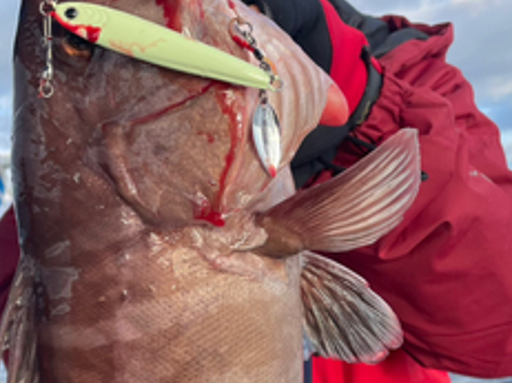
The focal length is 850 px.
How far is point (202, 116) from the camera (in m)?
0.548
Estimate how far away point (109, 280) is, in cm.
55.0
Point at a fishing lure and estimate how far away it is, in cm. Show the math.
Pixel: (160, 45)
Edge pixels: (54, 9), (280, 87)
Span in the image = √((280 − 54)² + (87 − 9)²) = 239 px
Physical span ≈ 14.4 cm
Depth = focal length × physical span ÷ span in the image = 850 × 14.4 ÷ 239 = 51.2 cm
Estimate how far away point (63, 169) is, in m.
0.555
